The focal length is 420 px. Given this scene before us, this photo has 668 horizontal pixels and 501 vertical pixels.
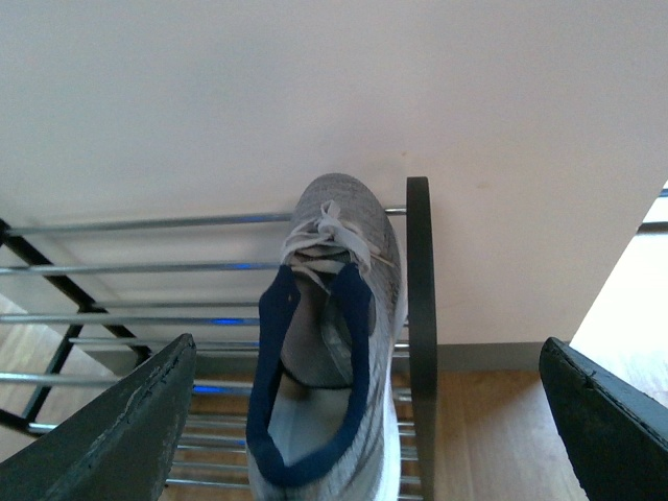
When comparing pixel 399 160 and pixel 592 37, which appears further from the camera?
pixel 399 160

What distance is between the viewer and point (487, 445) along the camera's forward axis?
27.94 inches

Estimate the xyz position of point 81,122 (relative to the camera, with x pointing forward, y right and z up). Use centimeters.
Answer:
(37.9, -23.2, 12.2)

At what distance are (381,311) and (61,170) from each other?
15.15 inches

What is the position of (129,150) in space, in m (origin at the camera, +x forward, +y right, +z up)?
(0.402, -0.199, 0.102)

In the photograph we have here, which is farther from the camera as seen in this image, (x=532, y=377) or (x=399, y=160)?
(x=532, y=377)

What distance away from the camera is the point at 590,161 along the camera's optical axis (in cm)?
39.2

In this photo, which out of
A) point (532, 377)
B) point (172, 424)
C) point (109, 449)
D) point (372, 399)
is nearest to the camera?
point (109, 449)

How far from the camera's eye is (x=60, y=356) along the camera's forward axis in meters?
0.551

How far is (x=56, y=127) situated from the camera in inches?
15.20

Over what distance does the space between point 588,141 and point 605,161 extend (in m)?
0.035

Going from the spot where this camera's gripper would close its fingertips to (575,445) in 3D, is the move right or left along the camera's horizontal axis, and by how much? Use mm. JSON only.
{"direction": "right", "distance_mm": 42}

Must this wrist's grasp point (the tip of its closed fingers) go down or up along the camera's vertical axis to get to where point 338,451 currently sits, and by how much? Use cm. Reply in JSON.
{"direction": "down", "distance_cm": 5.9}

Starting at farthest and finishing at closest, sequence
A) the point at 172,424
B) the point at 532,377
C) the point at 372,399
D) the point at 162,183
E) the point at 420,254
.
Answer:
1. the point at 532,377
2. the point at 162,183
3. the point at 420,254
4. the point at 372,399
5. the point at 172,424

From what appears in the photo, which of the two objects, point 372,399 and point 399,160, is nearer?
point 372,399

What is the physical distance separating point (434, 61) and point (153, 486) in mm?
333

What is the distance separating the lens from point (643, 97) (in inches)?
13.36

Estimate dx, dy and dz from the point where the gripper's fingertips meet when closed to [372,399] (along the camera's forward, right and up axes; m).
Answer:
(0.106, 0.011, -0.049)

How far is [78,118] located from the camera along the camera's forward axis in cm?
37.7

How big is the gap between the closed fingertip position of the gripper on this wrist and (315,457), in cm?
8.5

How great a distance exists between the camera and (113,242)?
0.515 meters

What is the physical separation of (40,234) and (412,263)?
1.552 ft

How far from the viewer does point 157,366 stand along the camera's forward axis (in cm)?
8.2

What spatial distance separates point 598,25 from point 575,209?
0.198m

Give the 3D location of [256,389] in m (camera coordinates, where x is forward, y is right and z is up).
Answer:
(0.200, -0.038, -0.065)

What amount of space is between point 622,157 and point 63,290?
0.679 metres

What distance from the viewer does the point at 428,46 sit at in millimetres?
315
